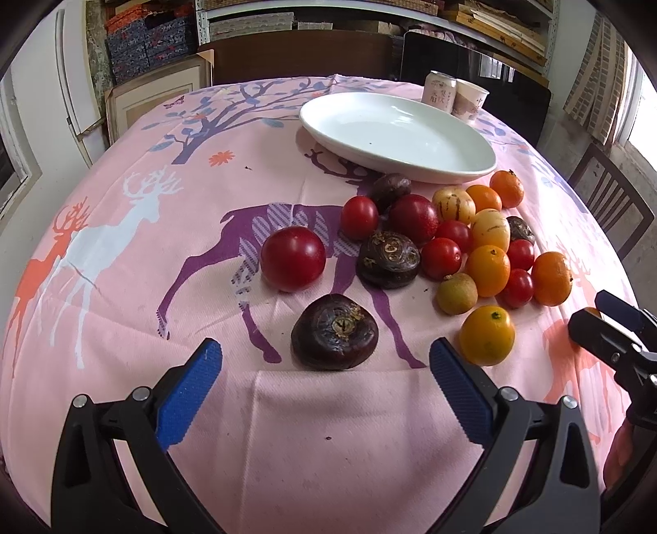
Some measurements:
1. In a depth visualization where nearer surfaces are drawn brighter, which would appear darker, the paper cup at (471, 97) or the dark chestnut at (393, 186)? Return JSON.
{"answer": "the paper cup"}
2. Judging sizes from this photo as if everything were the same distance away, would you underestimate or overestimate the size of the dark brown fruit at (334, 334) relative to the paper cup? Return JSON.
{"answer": "overestimate"}
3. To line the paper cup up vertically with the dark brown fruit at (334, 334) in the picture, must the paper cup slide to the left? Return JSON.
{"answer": "yes"}
